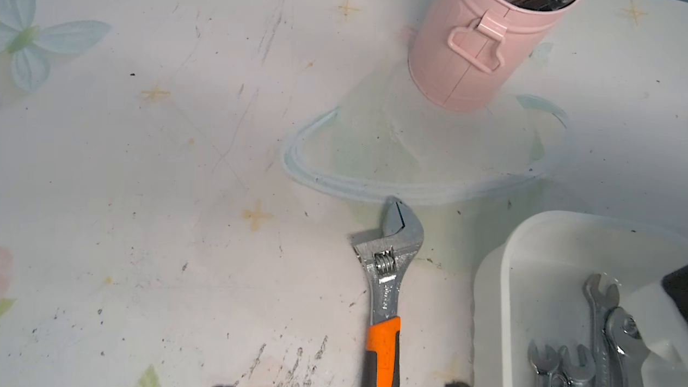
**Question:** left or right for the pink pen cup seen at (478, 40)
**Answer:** right

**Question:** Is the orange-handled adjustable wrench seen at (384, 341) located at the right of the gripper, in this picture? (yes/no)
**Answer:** yes

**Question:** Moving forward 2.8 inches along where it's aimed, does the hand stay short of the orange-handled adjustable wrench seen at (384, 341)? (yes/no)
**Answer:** yes

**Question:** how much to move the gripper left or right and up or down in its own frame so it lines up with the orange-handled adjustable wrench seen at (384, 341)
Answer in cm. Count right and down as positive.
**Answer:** 3.2, 12.6

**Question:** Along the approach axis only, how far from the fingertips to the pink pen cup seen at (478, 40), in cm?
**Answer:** 21.8

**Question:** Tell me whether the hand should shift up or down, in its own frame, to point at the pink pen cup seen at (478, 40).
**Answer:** up

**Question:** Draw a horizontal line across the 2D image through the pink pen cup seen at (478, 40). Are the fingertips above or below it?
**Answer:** below

